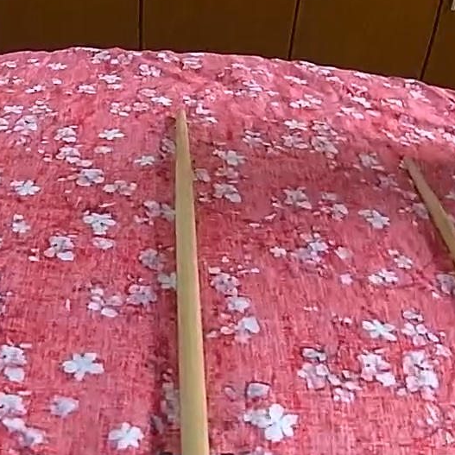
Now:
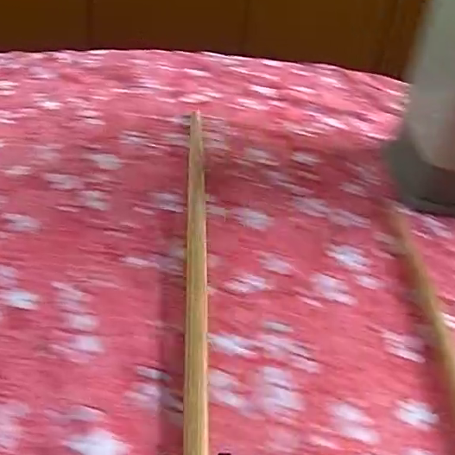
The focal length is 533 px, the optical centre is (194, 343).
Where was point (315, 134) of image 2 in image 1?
[412, 144]
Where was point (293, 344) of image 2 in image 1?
[431, 334]
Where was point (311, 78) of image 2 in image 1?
[399, 91]
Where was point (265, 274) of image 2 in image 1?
[394, 269]
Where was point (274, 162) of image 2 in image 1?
[384, 168]
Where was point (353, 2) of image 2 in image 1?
[399, 14]
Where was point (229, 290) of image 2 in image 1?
[367, 283]
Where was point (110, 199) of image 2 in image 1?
[243, 193]
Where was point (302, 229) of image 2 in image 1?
[419, 231]
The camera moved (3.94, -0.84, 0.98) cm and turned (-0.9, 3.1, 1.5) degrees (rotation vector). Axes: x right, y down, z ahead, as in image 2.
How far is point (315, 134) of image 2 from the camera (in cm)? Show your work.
Match in image 1: (412, 144)
Lens distortion: too large to triangulate
Depth ~ 24.2 cm
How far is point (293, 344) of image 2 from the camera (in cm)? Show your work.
Match in image 1: (431, 334)
Lens distortion: too large to triangulate
Depth ~ 16.1 cm
